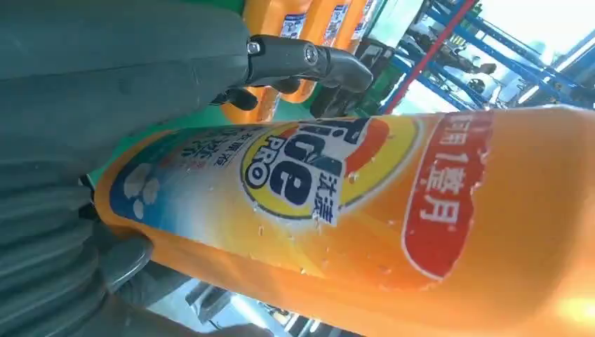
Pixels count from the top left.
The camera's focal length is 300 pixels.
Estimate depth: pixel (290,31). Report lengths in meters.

Roughly 0.340m.

